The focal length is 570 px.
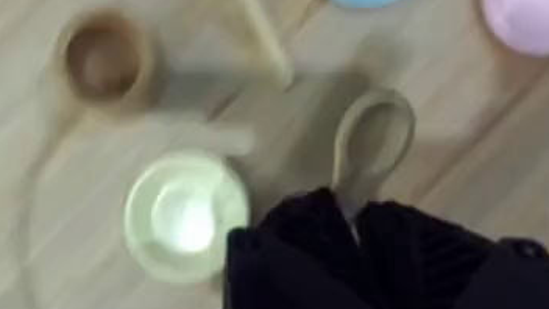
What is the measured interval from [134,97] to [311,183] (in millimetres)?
131

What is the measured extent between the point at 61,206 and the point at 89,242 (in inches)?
1.18

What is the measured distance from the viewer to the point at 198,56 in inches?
14.75

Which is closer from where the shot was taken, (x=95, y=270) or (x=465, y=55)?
(x=95, y=270)

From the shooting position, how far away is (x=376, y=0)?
0.377 m

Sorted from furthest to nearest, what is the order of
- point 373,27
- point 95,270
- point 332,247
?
1. point 373,27
2. point 95,270
3. point 332,247

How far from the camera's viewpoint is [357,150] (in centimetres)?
20.3

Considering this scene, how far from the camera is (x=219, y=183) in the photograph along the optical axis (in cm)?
36.6

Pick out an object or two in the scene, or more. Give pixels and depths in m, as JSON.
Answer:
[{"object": "brown cup", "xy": [105, 56], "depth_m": 0.327}, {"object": "spoon", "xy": [368, 139], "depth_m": 0.203}]

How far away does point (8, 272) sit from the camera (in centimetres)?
35.6

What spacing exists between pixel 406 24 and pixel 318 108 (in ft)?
0.264

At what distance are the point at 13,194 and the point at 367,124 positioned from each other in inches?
10.22

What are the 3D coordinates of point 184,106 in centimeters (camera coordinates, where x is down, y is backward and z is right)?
(-3.1, -37.3, -6.0)

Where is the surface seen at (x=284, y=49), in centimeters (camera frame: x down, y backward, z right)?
(-7.0, -38.1, 0.6)

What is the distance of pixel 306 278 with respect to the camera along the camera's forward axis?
0.143 meters

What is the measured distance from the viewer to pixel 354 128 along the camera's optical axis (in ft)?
0.662

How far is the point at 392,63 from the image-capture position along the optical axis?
0.388m

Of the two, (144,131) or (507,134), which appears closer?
(144,131)
